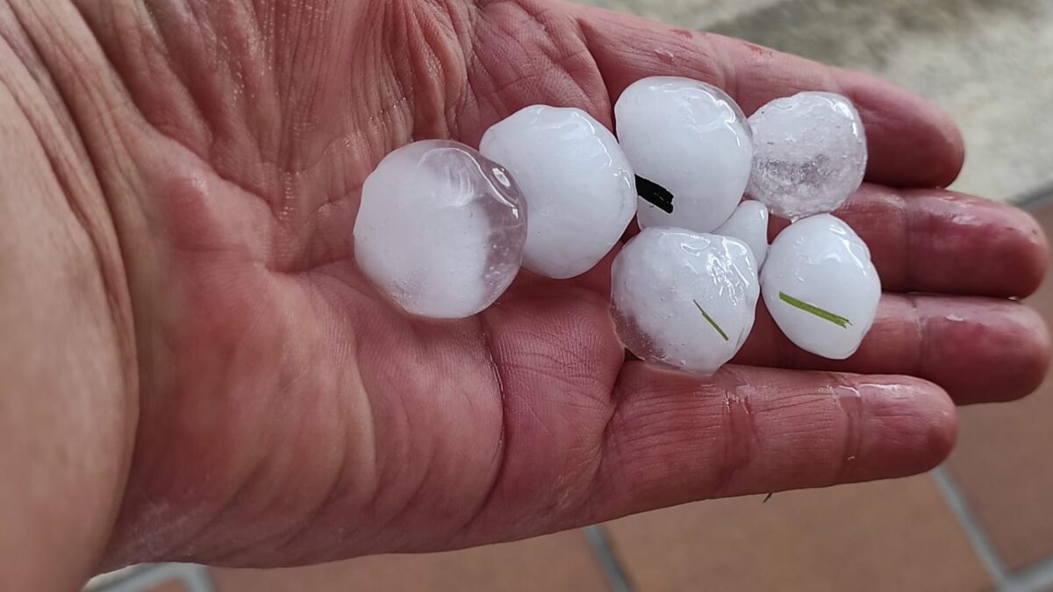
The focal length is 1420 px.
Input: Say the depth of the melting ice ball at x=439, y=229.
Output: 23.5 cm.
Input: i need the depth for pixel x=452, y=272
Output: 23.5 cm.
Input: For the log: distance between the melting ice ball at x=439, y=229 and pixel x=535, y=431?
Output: 3.8 cm.
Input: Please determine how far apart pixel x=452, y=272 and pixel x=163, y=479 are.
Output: 5.7 cm.
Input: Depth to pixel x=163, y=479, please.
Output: 21.5 cm.
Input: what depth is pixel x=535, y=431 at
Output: 24.1 cm.
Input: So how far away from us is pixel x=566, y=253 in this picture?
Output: 24.9 cm.
